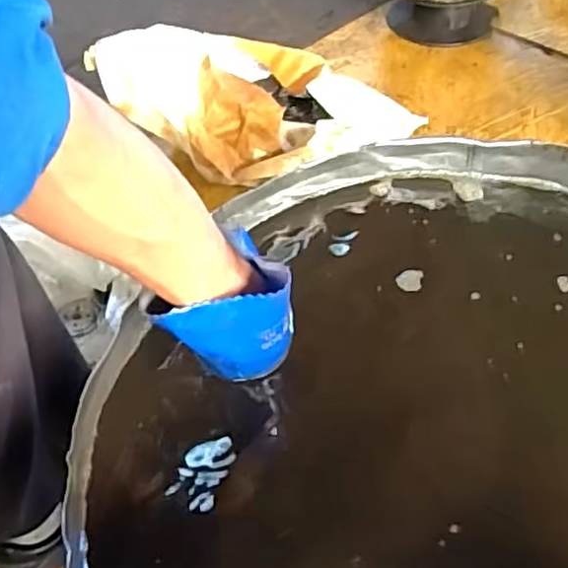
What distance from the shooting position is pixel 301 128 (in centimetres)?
116.7

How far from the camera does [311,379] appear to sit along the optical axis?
1.735 ft

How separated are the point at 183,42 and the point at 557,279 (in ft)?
3.101

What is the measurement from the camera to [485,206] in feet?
2.190

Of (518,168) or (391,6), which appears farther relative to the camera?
(391,6)

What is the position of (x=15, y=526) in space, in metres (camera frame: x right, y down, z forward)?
(-0.295, 0.265, 0.741)

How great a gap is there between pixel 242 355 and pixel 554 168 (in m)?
0.360

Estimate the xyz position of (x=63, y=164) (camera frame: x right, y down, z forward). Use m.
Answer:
(-0.114, -0.062, 0.336)

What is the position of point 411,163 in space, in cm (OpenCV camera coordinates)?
(13.0, -12.3, 65.9)

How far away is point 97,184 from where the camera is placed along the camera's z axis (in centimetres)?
35.8

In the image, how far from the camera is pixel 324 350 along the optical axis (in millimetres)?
544

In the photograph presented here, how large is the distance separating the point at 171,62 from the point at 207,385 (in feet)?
3.017

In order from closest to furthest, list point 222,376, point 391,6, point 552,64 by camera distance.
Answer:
1. point 222,376
2. point 552,64
3. point 391,6

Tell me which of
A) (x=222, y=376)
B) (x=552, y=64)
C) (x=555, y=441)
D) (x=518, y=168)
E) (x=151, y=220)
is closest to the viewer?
(x=151, y=220)

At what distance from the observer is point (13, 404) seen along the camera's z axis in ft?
2.074

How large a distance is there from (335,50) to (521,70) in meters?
0.420

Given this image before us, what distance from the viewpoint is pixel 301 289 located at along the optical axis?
0.591 m

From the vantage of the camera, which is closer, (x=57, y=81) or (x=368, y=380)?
(x=57, y=81)

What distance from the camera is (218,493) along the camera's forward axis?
0.481 meters

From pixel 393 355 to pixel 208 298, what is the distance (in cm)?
16.9

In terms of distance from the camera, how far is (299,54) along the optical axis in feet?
4.469

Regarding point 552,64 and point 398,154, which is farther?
point 552,64

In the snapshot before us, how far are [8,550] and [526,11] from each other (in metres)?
1.475
